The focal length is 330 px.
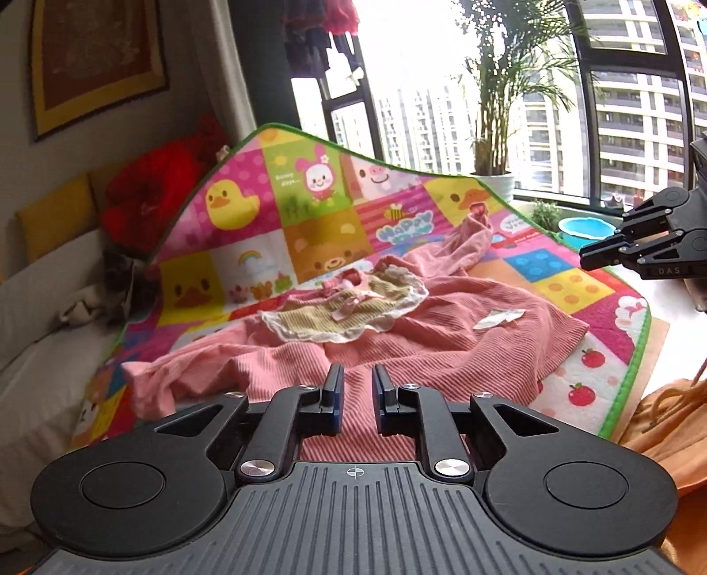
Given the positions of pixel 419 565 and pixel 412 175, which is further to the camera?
pixel 412 175

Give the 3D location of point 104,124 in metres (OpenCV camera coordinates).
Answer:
(-1.109, -0.745, 1.010)

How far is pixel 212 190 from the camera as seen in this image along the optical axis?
0.685 metres

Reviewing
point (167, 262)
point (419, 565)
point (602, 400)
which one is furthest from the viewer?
point (167, 262)

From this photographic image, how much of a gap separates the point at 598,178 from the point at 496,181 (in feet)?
2.457

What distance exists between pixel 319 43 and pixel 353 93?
0.766m

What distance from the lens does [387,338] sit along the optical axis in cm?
38.5

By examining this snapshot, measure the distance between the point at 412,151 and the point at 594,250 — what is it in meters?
2.907

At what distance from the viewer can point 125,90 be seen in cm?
101.3

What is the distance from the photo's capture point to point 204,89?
47.75 inches

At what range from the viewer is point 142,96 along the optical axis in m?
1.076

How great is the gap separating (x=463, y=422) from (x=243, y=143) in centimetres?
76.1

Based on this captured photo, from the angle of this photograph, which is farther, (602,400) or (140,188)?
(140,188)

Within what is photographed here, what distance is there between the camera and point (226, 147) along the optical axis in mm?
1009

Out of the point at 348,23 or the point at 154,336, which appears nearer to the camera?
the point at 154,336

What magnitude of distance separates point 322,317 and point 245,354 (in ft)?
0.397

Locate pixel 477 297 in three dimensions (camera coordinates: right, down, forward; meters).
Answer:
(0.169, 0.006, 0.434)

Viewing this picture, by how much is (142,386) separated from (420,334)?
333mm

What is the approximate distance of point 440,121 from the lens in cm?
248.8

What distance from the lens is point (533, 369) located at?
0.879 feet

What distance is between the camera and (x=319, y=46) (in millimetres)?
2176

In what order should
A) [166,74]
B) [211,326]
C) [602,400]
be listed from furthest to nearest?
[166,74], [211,326], [602,400]

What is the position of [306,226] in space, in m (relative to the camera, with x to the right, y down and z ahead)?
(-0.116, -0.160, 0.788)
